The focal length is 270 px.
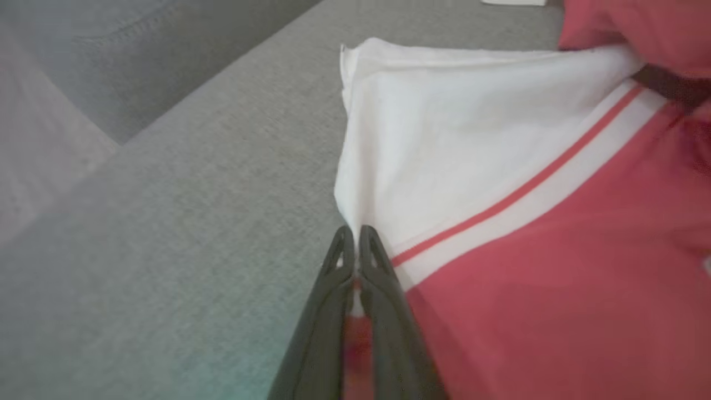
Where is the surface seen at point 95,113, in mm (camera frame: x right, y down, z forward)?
(-269, -102, 267)

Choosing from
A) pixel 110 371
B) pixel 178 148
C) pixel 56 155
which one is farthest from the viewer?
pixel 56 155

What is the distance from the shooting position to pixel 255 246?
11.2cm

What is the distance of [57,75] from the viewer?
242mm

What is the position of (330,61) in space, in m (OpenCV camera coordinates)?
(-0.013, -0.079, 0.141)

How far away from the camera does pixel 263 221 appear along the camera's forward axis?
115 millimetres

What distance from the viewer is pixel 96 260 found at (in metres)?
0.114

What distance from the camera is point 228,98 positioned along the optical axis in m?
0.137

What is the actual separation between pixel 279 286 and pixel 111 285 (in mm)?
73

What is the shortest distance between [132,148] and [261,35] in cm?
20.6

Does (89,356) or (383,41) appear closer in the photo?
(89,356)

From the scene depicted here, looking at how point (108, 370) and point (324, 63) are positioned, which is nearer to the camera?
point (108, 370)

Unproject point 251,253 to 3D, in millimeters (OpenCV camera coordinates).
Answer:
(-43, 17, 111)

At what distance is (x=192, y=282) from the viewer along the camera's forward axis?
109mm

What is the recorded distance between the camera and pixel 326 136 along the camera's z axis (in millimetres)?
125

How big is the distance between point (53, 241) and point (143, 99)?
180mm

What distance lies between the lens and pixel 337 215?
0.113 metres

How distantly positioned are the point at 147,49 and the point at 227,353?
10.38 inches

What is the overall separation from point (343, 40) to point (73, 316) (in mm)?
181

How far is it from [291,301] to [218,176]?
66mm

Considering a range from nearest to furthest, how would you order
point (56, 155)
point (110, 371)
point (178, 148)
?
point (110, 371) < point (178, 148) < point (56, 155)

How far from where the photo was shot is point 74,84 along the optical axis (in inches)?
9.47

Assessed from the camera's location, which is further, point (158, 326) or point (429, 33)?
point (429, 33)
